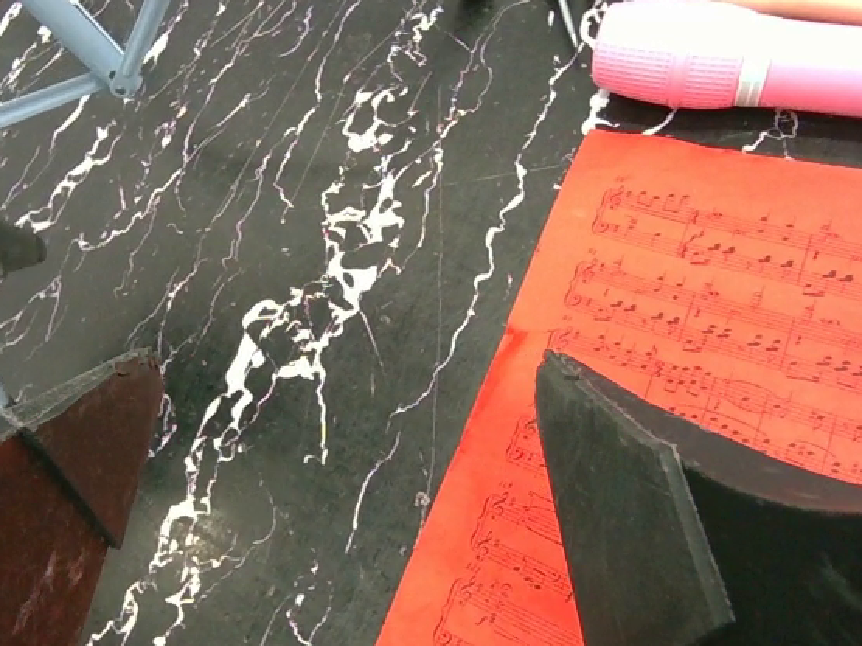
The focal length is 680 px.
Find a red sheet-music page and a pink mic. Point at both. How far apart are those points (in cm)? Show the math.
Red sheet-music page: at (794, 295), depth ~ 25.9 cm
Pink mic: at (688, 53), depth ~ 27.5 cm
Gap across the image ~ 10.5 cm
Depth gap = 27.5 - 25.9 = 1.6 cm
Straight-line distance = sqrt(gap across the image**2 + depth gap**2) = sqrt(10.5**2 + 1.6**2) = 10.6 cm
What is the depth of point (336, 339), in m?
0.322
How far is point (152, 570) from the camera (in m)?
0.308
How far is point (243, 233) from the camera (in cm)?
36.8
